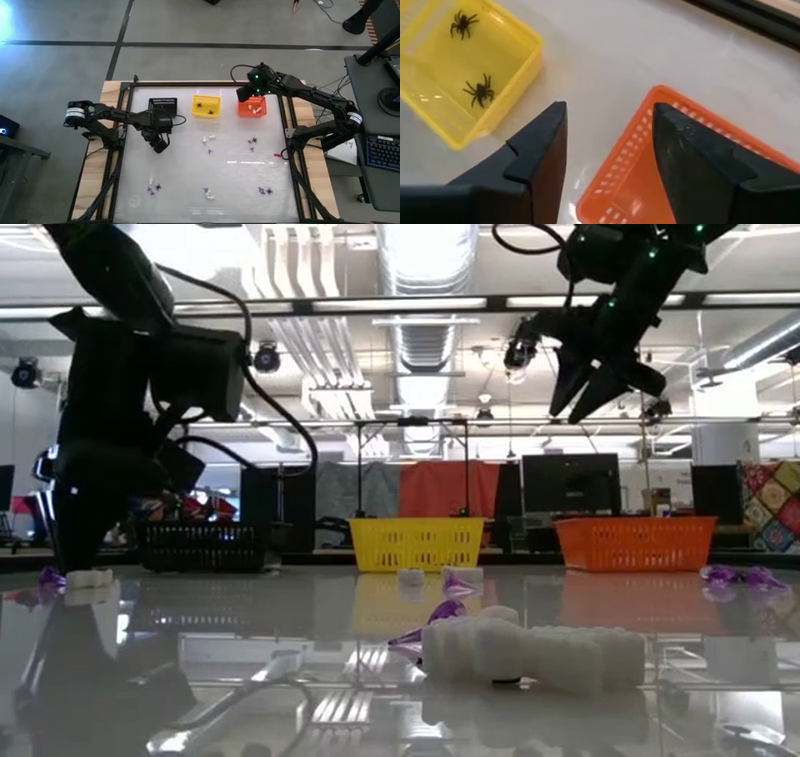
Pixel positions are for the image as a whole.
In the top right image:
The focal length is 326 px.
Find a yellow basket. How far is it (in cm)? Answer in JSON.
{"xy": [421, 38], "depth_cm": 33.7}
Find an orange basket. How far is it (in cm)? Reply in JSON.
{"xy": [641, 189], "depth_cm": 26.9}
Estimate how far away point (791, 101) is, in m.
0.270
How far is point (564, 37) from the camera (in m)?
0.324
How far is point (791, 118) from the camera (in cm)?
26.7
